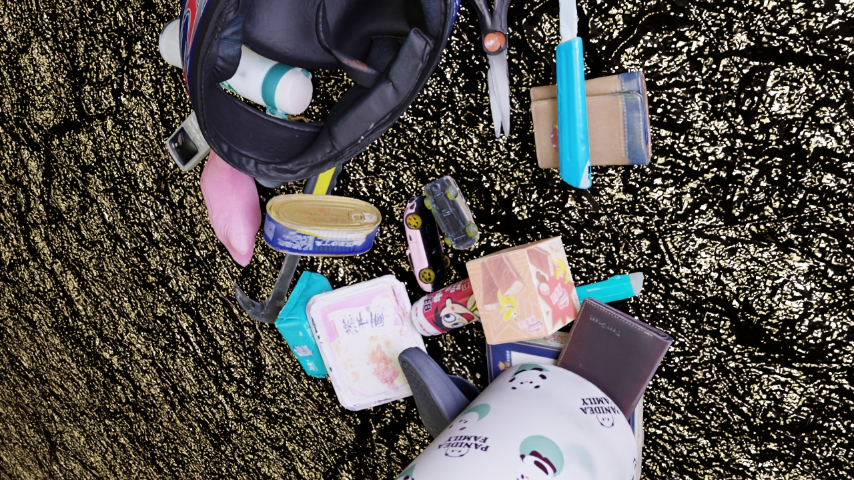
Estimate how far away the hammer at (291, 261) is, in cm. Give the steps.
Opposite edges: (334, 167), (266, 323)
Physical size across the line of sight ≈ 23.7 cm
Apparent size = √((334 − 266)² + (323 − 167)²) = 170 px
Focal length ≈ 610 px
Distance from the camera = focal length × physical size ÷ apparent size = 610 × 23.7 ÷ 170 = 85.0 cm
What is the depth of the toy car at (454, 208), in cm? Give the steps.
Opposite edges: (433, 180), (468, 248)
Physical size across the line of sight ≈ 9.1 cm
Apparent size = √((468 − 433)² + (248 − 180)²) = 76 px
Distance from the camera = focal length × physical size ÷ apparent size = 610 × 9.1 ÷ 76 = 73.0 cm
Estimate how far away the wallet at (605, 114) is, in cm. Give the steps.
Opposite edges: (532, 119), (649, 120)
Physical size across the line of sight ≈ 11.7 cm
Apparent size = √((649 − 532)² + (120 − 119)²) = 117 px
Distance from the camera = focal length × physical size ÷ apparent size = 610 × 11.7 ÷ 117 = 61.0 cm
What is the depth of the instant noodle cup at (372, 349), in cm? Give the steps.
Opposite edges: (351, 284), (390, 402)
Physical size across the line of sight ≈ 16.9 cm
Apparent size = √((390 − 351)² + (402 − 284)²) = 124 px
Distance from the camera = focal length × physical size ÷ apparent size = 610 × 16.9 ÷ 124 = 83.1 cm
